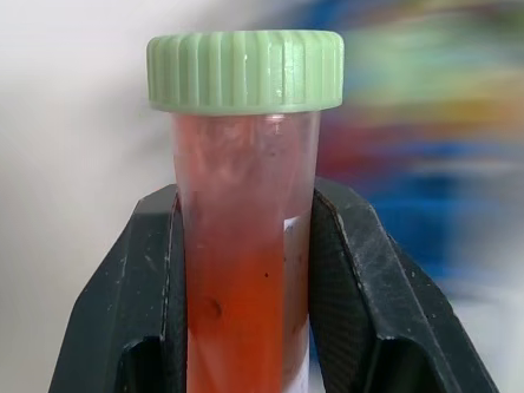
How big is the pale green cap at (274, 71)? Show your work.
True size ≈ 3.3 cm
Edge pixels: (148, 75), (343, 69)
Size in the image = √((343 - 148)² + (75 - 69)²) = 195 px
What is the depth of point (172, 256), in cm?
7.3
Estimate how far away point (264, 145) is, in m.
0.073
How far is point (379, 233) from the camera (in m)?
0.071
